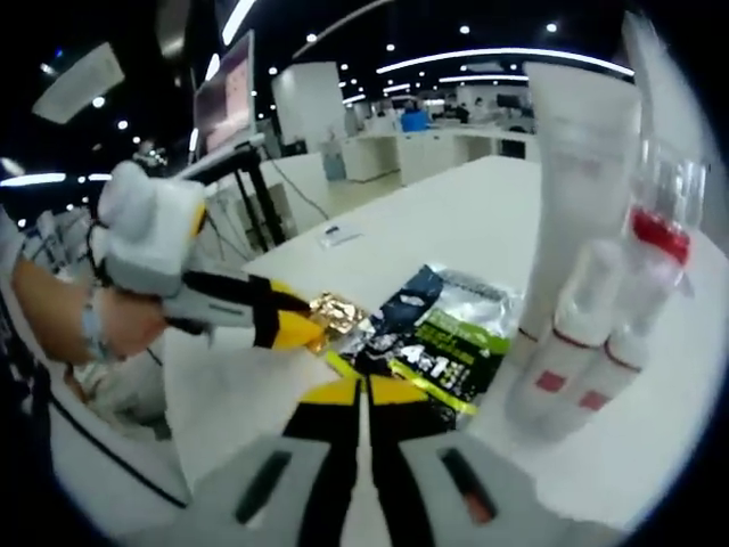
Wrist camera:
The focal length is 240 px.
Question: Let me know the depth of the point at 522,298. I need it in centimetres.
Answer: It's about 19.3 centimetres away.

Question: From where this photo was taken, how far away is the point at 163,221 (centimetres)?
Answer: The point at 163,221 sits about 9.8 centimetres away.

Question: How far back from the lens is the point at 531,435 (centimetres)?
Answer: Its depth is about 9.6 centimetres.

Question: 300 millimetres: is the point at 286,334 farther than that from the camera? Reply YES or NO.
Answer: NO

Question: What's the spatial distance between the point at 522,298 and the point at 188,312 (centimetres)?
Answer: They're about 27.4 centimetres apart.

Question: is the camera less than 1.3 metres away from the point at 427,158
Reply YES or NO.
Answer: NO

